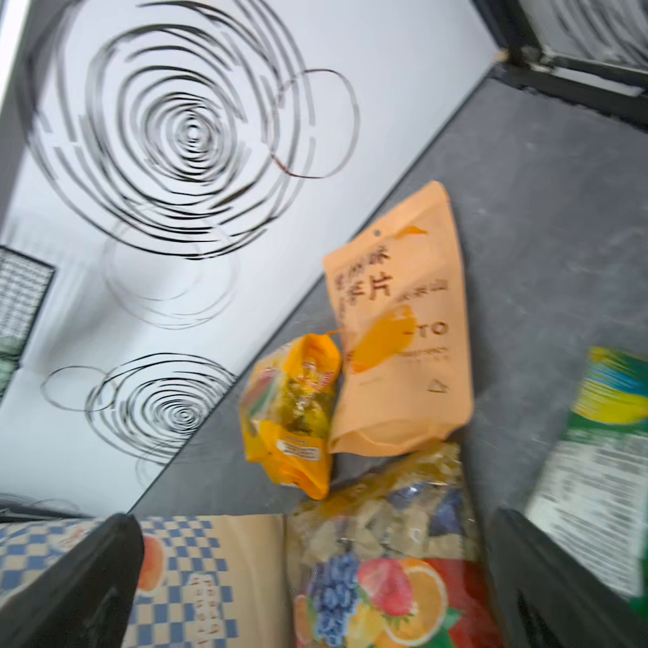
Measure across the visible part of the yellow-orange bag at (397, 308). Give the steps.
Physical size ≈ 25.4 cm
Opposite edges: (395, 208), (402, 453)
Size in the image = √((402 - 395)² + (453 - 208)²) = 245 px
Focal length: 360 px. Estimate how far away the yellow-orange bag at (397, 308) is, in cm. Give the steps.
Distance from the camera = focal length · physical size / size in the image = 360 · 25.4 / 245 = 37.3 cm
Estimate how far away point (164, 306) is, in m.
0.586
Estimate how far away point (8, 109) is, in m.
0.381
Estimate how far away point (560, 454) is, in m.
0.202
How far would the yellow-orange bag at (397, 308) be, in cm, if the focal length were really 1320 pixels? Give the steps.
Distance from the camera = focal length · physical size / size in the image = 1320 · 25.4 / 245 = 136.8 cm
